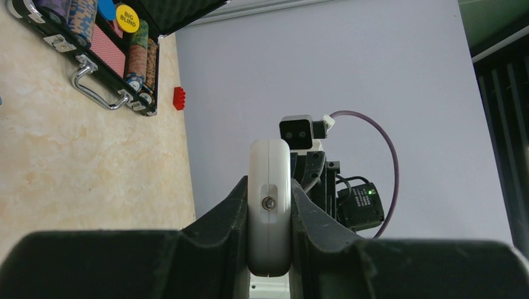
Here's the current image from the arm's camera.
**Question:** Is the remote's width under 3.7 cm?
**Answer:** yes

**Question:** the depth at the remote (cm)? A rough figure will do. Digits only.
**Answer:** 10

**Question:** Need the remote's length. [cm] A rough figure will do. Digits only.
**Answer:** 5

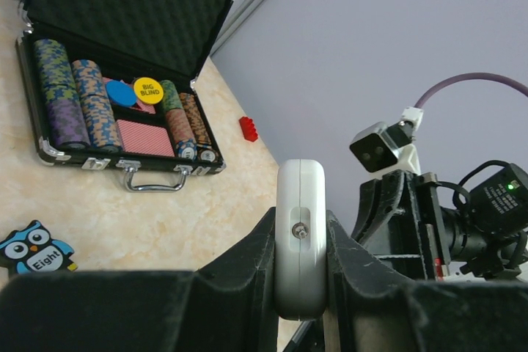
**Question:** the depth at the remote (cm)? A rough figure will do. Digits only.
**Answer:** 11

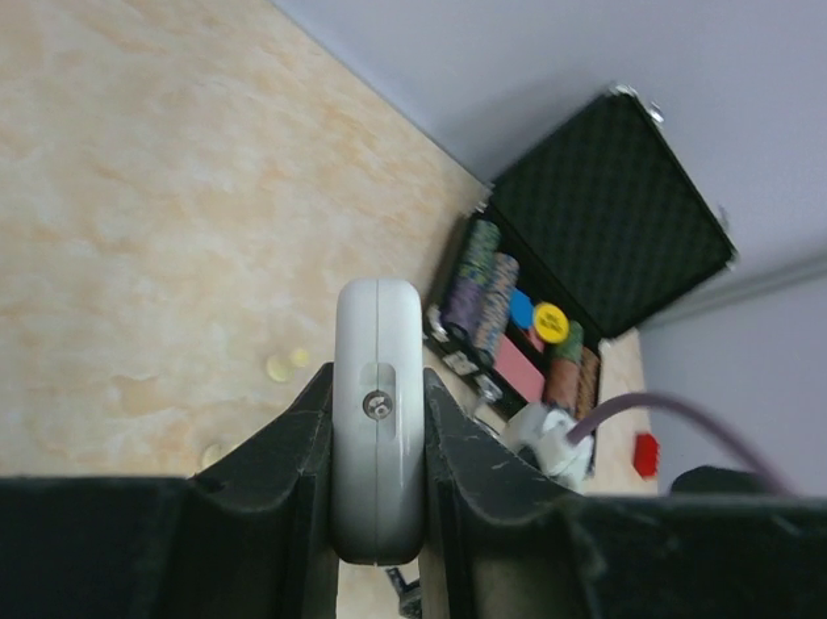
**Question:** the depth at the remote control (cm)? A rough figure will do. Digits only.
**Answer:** 11

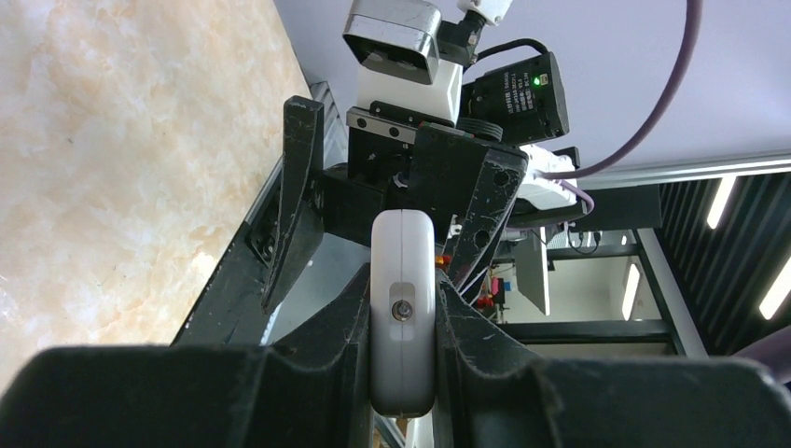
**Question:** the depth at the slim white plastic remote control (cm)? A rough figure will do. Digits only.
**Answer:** 9

